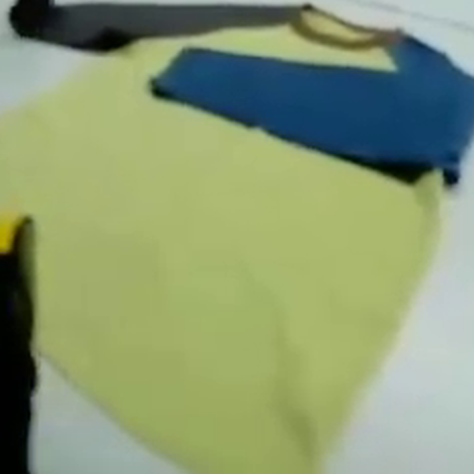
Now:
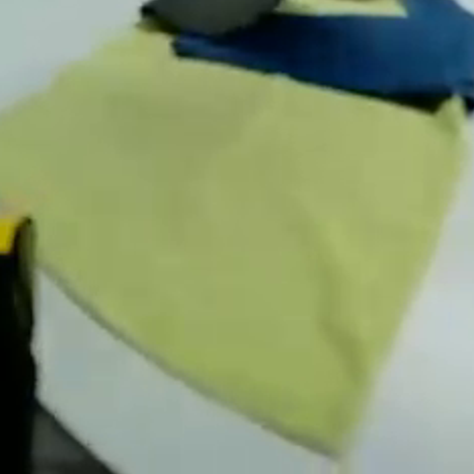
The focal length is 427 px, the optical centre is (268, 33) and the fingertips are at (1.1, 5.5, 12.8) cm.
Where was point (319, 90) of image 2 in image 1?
[296, 148]
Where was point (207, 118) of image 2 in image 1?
[179, 169]
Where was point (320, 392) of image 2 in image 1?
[270, 466]
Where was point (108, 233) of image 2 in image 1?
[69, 280]
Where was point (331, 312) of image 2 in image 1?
[286, 391]
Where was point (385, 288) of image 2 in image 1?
[342, 374]
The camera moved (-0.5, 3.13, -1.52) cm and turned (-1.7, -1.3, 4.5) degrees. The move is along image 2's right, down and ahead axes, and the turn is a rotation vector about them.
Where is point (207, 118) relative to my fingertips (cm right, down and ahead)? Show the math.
Same point in image 1: (179, 169)
Lens distortion: too large to triangulate
Estimated depth ~ 31.4 cm
Right of the camera ~ -4.5 cm
Down from the camera ~ 6.4 cm
From the fingertips = (right, down, depth) - fingertips = (-4.5, 6.4, 31.4) - (1.1, 5.5, 12.8) = (-5.6, 0.9, 18.6) cm
Between the fingers? no
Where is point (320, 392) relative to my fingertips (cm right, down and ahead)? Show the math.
Same point in image 1: (270, 466)
Lens distortion: too large to triangulate
Estimated depth ~ 13.5 cm
Right of the camera ~ 2.3 cm
Down from the camera ~ 15.5 cm
From the fingertips = (right, down, depth) - fingertips = (2.3, 15.5, 13.5) - (1.1, 5.5, 12.8) = (1.2, 10.0, 0.7) cm
Between the fingers? no
